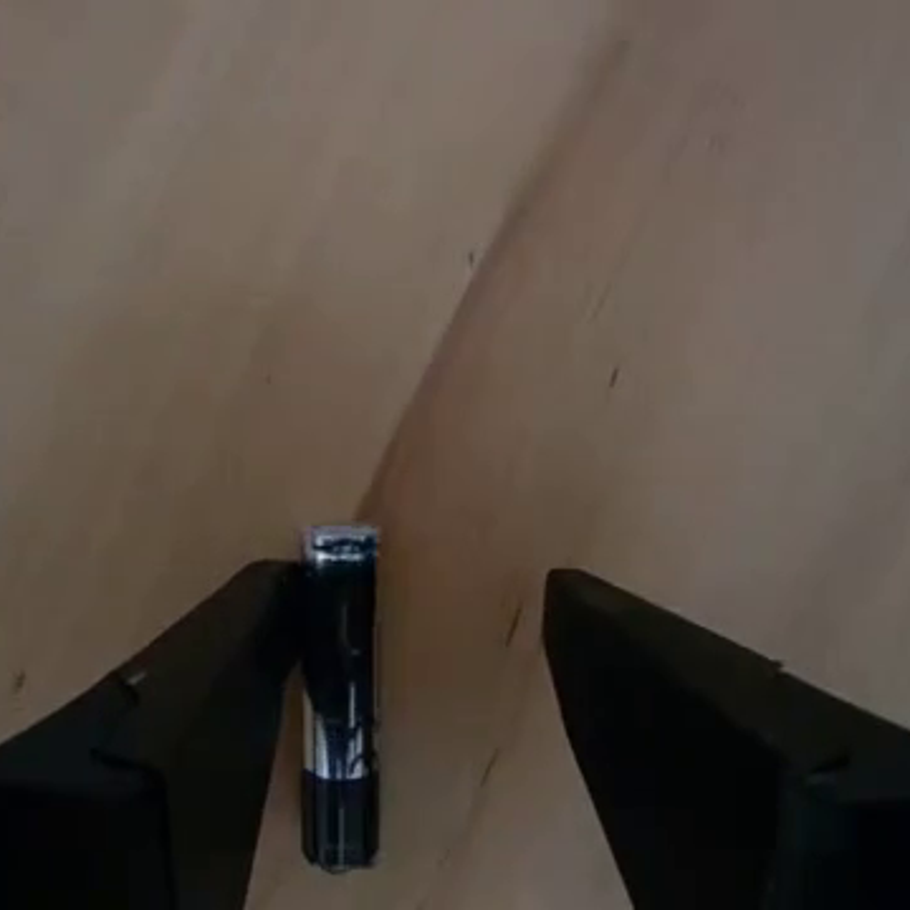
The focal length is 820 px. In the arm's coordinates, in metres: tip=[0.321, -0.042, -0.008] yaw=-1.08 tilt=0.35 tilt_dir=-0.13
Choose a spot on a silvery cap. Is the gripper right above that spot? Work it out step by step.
Silvery cap: pixel (337, 688)
Where the gripper would land: (412, 604)
Offset right in the picture: about -0.013 m
Offset up in the picture: about -0.007 m
Picture right, in the arm's axes = (cos(yaw), sin(yaw)) = (cos(-1.08), sin(-1.08)) = (0.471, -0.882)
Picture up, in the arm's axes = (-sin(yaw), cos(yaw)) = (0.882, 0.471)
Move = offset right * picture right + offset up * picture up = -0.013 * (0.471, -0.882) + (-0.007) * (0.882, 0.471) = (-0.012, 0.008) m
Goal = tip + move = (0.321, -0.042) + (-0.012, 0.008) = (0.309, -0.034) m
Length of the move = sqrt((-0.012)^2 + 0.008^2) = 0.014 m
Lined up (within 0.02 m)? 0.014 < 0.02, so yes
